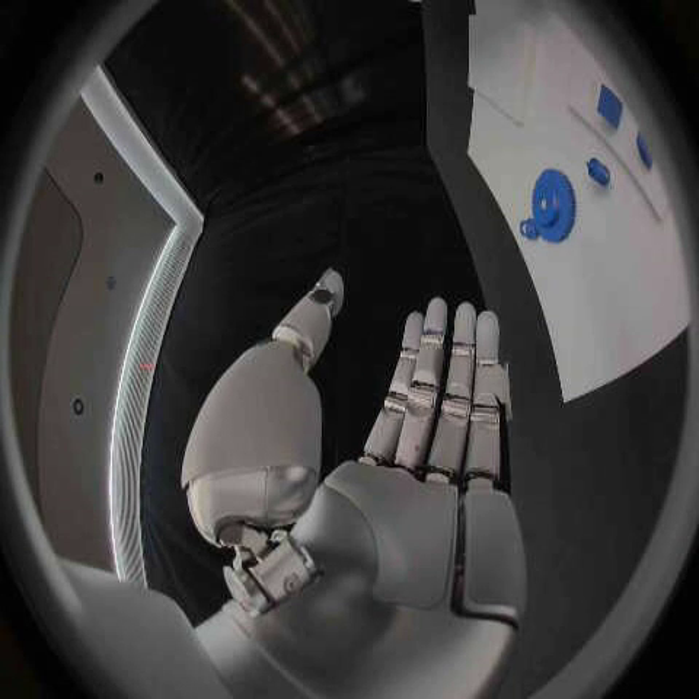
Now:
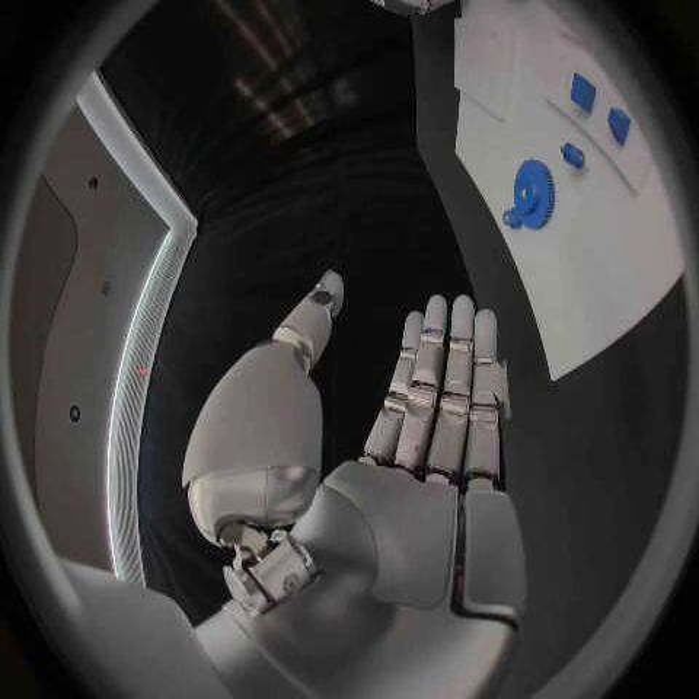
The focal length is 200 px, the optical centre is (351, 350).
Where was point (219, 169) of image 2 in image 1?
[225, 166]
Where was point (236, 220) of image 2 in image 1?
[242, 217]
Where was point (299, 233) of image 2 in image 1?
[305, 232]
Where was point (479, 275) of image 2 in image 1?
[490, 283]
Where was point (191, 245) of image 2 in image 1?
[197, 241]
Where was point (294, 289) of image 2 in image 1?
[296, 287]
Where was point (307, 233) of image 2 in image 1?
[313, 232]
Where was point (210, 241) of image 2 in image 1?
[216, 237]
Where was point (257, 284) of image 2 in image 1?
[261, 282]
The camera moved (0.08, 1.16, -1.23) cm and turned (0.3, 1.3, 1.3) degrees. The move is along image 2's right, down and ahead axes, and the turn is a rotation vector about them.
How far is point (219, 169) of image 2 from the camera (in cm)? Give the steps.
In image 1: (225, 166)
Lens distortion: too large to triangulate
Estimated depth ≈ 104.5 cm
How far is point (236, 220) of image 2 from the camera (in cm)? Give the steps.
In image 1: (242, 217)
Lens distortion: too large to triangulate
Estimated depth ≈ 118.4 cm
